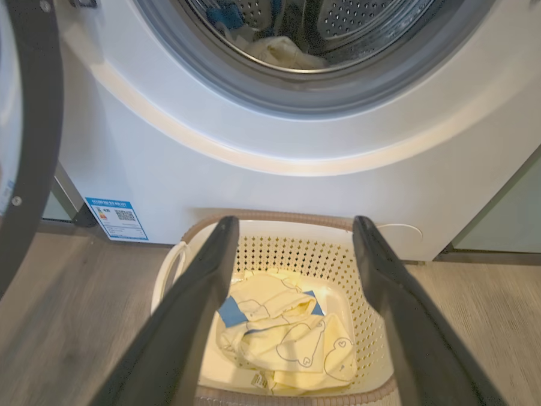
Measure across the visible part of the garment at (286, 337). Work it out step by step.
Physical size ≈ 12.6 cm
Opposite edges: (255, 368), (318, 307)
Apparent size = sqrt((318 - 255)^2 + (368 - 307)^2) = 88 px
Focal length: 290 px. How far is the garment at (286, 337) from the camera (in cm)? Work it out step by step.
Depth = focal length * physical size / apparent size = 290 * 12.6 / 88 = 41.5 cm
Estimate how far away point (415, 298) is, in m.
0.068
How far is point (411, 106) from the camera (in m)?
0.334
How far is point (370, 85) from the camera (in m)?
0.317
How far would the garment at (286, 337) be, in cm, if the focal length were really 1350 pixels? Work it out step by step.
Depth = focal length * physical size / apparent size = 1350 * 12.6 / 88 = 193.3 cm
